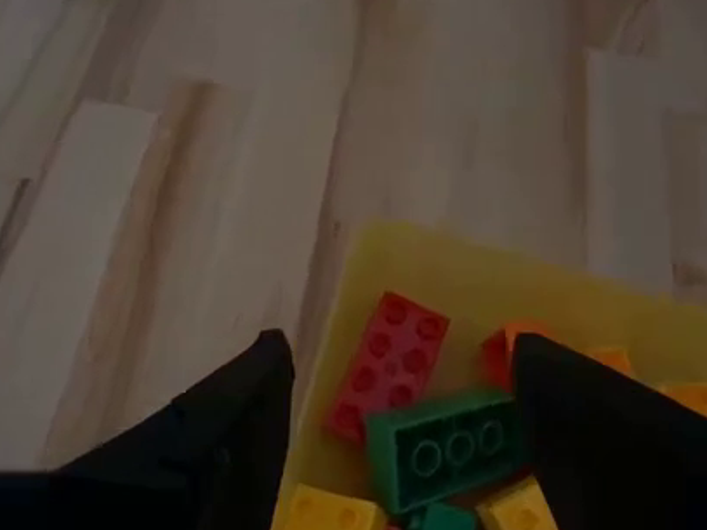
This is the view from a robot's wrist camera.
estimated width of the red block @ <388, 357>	3.1cm
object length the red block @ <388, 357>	6.2cm
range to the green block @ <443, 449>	20.9cm
